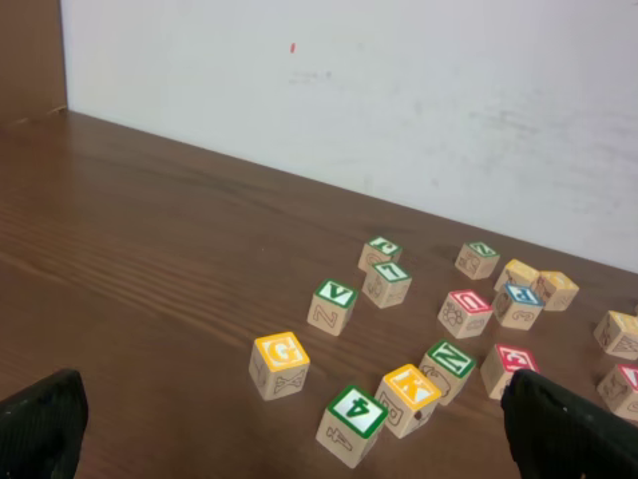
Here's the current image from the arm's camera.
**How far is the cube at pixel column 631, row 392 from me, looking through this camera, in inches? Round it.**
Depth: 13 inches.

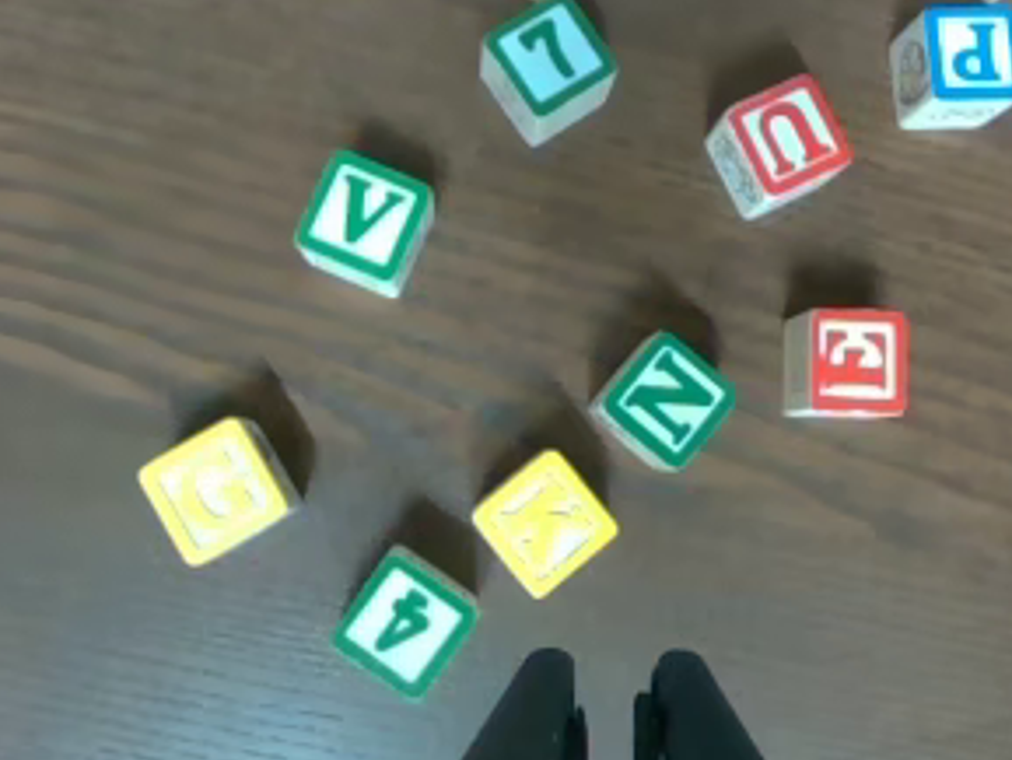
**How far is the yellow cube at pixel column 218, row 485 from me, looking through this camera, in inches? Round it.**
Depth: 12 inches.

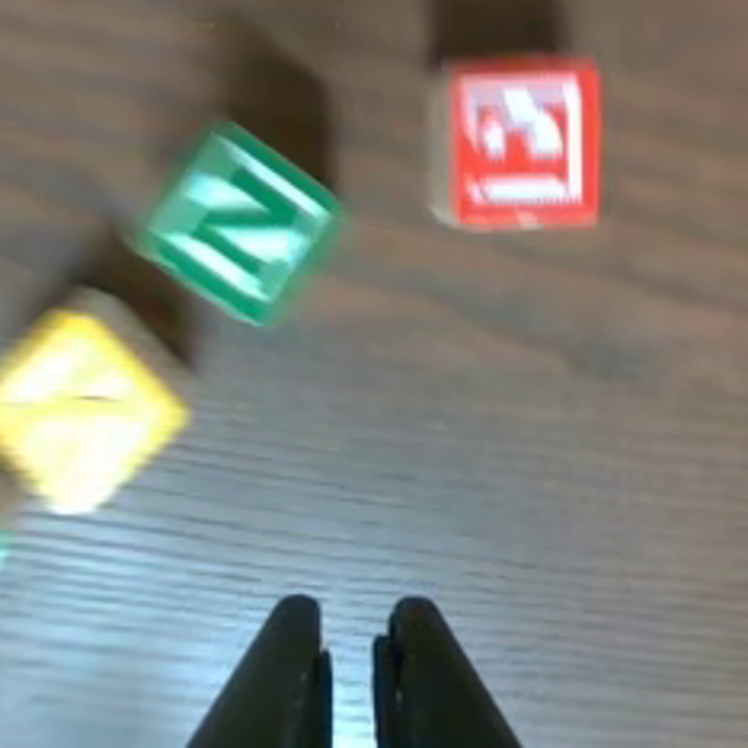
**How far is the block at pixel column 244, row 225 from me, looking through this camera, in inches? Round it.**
Depth: 8 inches.

